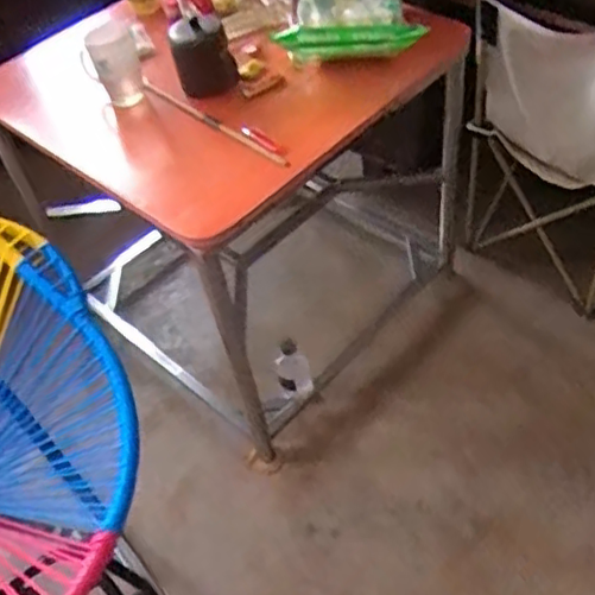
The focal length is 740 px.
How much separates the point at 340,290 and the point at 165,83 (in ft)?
1.95

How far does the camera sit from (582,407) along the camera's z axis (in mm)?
1487

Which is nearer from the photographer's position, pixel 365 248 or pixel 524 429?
pixel 524 429

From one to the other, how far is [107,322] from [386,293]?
641mm

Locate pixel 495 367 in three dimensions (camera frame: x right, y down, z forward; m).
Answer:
(0.411, 0.145, 1.528)

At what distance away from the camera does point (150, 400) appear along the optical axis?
1.62m

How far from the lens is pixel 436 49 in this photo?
1.17 metres

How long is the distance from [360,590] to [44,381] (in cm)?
64.6

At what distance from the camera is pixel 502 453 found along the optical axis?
1.41 meters

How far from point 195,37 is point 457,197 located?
2.331 feet

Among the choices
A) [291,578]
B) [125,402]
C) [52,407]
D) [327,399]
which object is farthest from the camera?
[327,399]

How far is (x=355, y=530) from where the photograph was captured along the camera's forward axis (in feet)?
4.48

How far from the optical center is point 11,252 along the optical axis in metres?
1.21

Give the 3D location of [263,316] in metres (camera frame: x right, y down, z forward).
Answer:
(-0.075, 0.041, 1.619)

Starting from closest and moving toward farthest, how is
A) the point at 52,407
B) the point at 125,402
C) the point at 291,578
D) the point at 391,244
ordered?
1. the point at 125,402
2. the point at 52,407
3. the point at 291,578
4. the point at 391,244

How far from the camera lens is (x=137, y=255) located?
1.86 m

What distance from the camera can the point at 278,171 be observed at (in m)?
1.09

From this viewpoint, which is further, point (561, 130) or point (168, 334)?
point (168, 334)

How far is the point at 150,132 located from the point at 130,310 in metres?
0.65

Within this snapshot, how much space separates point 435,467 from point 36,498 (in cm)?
70.4

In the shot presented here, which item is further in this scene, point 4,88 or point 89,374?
point 4,88

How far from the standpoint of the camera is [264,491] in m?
1.45

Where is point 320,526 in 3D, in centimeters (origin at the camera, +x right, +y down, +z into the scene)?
(4.2, 42.5, 138.6)
